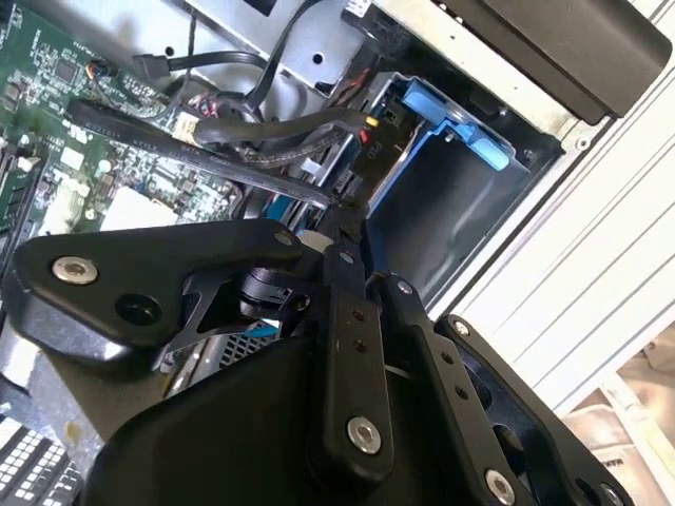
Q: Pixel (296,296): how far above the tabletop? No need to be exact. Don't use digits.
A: Two hundred twenty-two millimetres.
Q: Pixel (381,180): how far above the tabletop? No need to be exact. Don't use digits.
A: One hundred forty-four millimetres.
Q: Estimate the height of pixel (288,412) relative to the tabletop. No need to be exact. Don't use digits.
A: Two hundred fifty-nine millimetres.
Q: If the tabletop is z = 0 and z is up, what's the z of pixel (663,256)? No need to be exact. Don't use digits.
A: Zero millimetres.
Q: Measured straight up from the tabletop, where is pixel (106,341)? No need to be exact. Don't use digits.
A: Two hundred sixty millimetres.
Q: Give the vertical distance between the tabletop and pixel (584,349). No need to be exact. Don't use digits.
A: Zero millimetres.
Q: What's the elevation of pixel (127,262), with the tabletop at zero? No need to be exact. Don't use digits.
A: Two hundred forty-three millimetres.
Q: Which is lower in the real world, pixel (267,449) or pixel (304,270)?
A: Pixel (304,270).
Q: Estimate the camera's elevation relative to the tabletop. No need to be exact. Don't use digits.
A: Three hundred thirteen millimetres.
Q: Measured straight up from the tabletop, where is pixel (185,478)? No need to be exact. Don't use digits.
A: Two hundred seventy-five millimetres.
